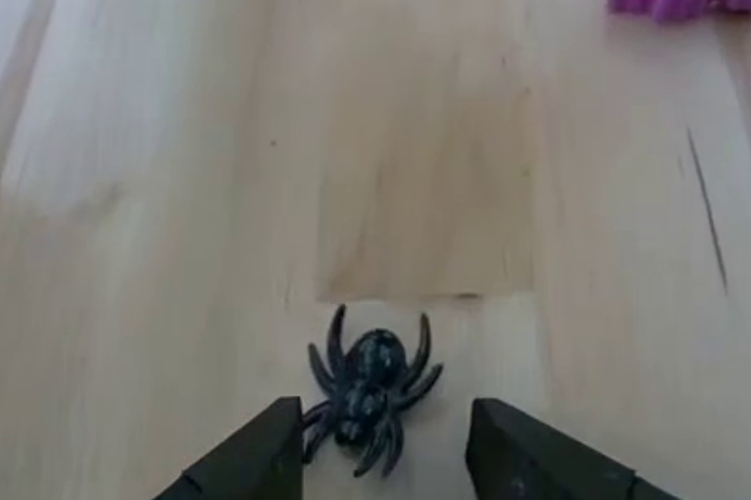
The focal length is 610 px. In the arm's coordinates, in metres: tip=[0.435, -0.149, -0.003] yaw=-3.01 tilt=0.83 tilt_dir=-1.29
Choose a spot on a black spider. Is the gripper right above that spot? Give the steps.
Black spider: at (368, 389)
Where the gripper would land: (392, 427)
Gap right in the image ≈ -0.004 m
Gap up in the image ≈ 0.008 m
Image right, in the arm's axes = (cos(yaw), sin(yaw)) = (cos(-3.01), sin(-3.01)) = (-0.991, -0.131)
Image up, in the arm's axes = (-sin(yaw), cos(yaw)) = (0.131, -0.991)
Move = gap right · image right + gap up · image up = -0.004 · (-0.991, -0.131) + 0.008 · (0.131, -0.991) = (0.005, -0.007) m
New position = tip + move = (0.435, -0.149) + (0.005, -0.007) = (0.440, -0.156) m
Length of the move = √(0.005² + (-0.007)²) = 0.009 m
Lined up (within 0.02 m)? 0.009 < 0.02, so yes
